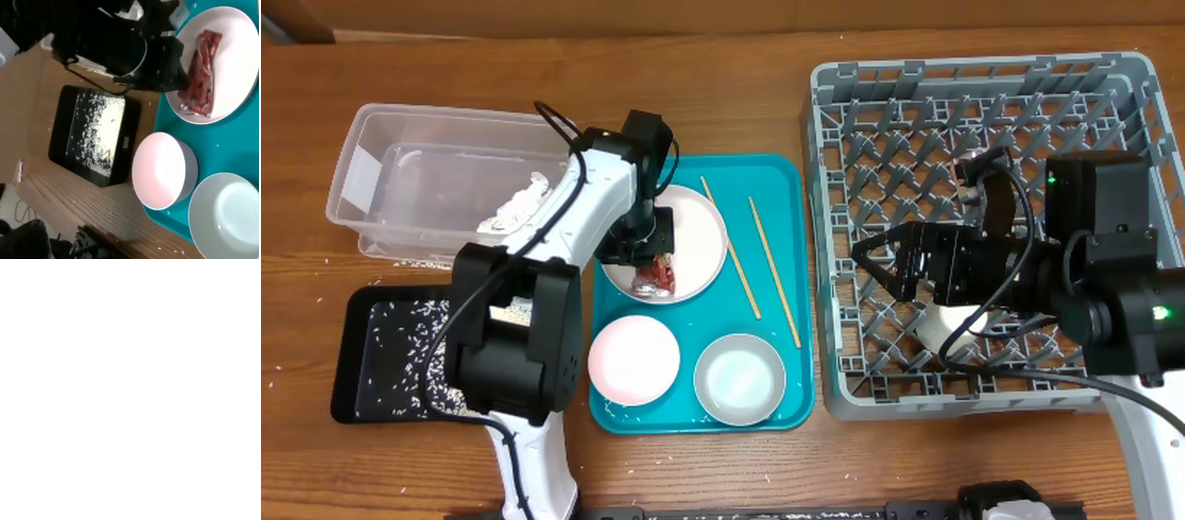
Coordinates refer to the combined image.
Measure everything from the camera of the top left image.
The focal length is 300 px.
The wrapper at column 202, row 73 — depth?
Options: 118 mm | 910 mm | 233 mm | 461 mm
461 mm

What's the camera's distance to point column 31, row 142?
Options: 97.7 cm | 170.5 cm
97.7 cm

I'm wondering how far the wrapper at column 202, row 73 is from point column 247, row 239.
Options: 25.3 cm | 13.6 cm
25.3 cm

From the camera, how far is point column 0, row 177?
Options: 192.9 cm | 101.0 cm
101.0 cm

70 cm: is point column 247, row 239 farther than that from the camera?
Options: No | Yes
No

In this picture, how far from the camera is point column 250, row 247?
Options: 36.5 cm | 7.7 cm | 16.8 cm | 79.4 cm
36.5 cm

